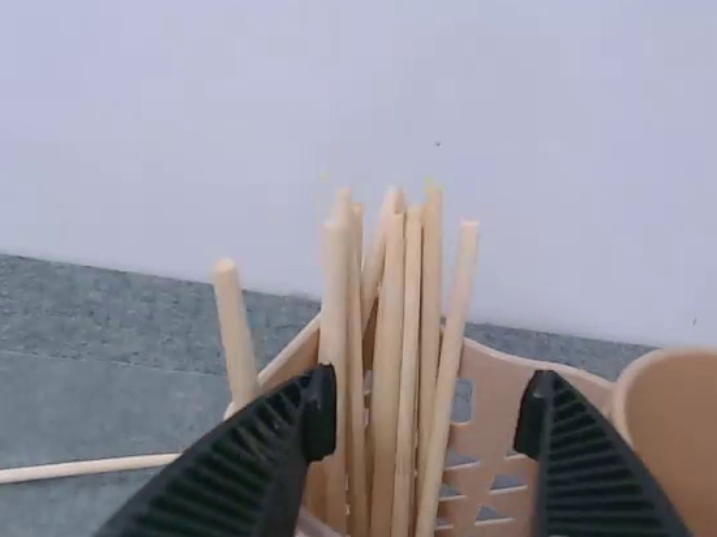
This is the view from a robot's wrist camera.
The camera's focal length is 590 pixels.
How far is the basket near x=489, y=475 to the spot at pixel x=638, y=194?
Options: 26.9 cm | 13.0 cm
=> 26.9 cm
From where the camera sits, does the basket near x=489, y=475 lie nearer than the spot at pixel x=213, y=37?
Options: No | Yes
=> Yes
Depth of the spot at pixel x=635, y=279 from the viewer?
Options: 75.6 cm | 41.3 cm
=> 41.3 cm
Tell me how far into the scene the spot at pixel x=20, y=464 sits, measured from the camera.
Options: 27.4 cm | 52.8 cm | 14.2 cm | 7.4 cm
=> 27.4 cm
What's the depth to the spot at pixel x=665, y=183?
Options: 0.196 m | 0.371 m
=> 0.371 m
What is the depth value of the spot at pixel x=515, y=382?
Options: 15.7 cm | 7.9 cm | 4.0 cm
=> 15.7 cm
